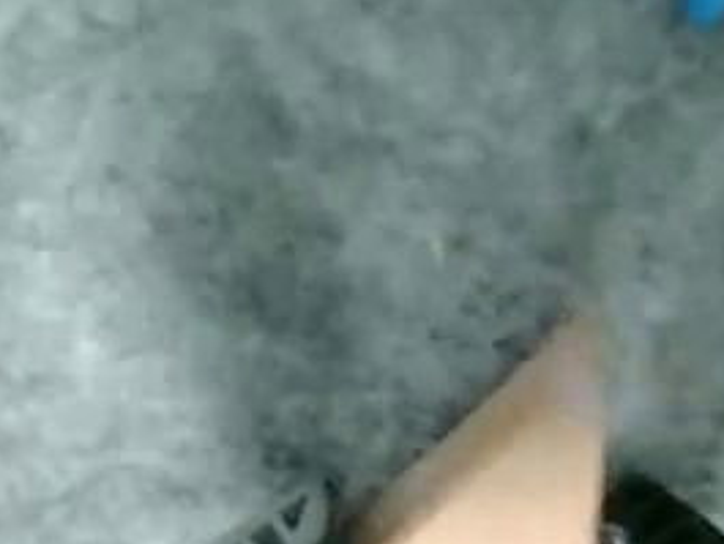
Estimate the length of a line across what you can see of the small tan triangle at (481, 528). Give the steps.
True span ≈ 2.2 cm
Opposite edges: (362, 523), (596, 533)
Apparent span = sqrt((596 - 362)^2 + (533 - 523)^2) = 234 px
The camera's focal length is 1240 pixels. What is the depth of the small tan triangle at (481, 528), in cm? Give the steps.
Distance = focal length * true span / apparent span = 1240 * 2.2 / 234 = 11.7 cm
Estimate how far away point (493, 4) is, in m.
0.096
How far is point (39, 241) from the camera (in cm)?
10.2
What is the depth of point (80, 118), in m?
0.097
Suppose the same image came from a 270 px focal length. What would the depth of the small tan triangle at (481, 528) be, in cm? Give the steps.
Distance = focal length * true span / apparent span = 270 * 2.2 / 234 = 2.5 cm
